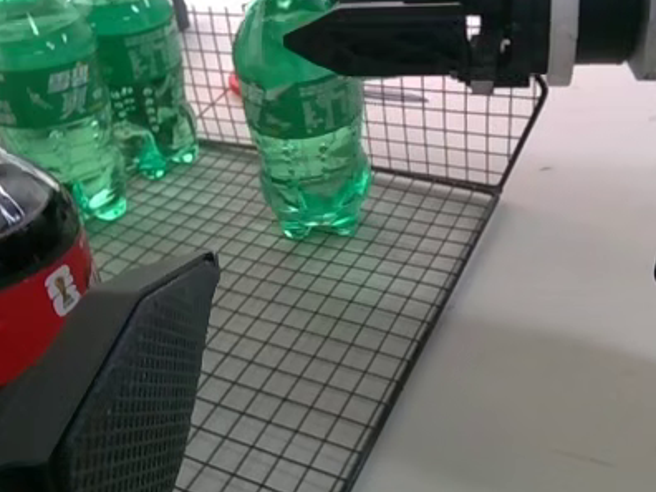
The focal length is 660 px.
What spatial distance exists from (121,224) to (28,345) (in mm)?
195

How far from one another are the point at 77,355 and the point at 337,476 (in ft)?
0.62

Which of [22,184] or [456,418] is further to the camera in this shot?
[456,418]

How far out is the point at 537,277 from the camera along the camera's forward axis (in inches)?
12.90

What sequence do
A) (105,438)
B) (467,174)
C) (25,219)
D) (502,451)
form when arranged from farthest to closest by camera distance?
(467,174) > (502,451) > (25,219) > (105,438)

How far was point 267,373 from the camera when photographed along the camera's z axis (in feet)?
0.94

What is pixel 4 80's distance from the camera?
0.32m

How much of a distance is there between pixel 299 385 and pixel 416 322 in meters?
0.06

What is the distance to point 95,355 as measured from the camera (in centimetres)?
7.1

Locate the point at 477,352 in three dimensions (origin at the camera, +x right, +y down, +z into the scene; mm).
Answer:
(66, 47, 288)

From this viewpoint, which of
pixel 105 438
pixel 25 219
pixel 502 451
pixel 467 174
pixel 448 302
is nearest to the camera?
pixel 105 438

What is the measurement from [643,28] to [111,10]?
0.28 m

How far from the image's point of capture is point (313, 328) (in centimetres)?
30.7

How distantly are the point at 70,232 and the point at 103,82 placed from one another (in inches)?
6.93

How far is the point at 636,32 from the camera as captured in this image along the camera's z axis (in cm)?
24.8

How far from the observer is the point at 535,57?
0.25 m

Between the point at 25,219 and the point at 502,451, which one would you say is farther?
the point at 502,451

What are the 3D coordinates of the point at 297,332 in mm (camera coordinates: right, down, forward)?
(-14, 39, 306)

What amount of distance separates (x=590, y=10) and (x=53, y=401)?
0.801ft

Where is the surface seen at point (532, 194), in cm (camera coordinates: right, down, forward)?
(12.6, -3.2, 39.5)

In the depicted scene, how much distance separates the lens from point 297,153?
323mm

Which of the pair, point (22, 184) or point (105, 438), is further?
point (22, 184)

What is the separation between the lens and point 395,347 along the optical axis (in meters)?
0.29
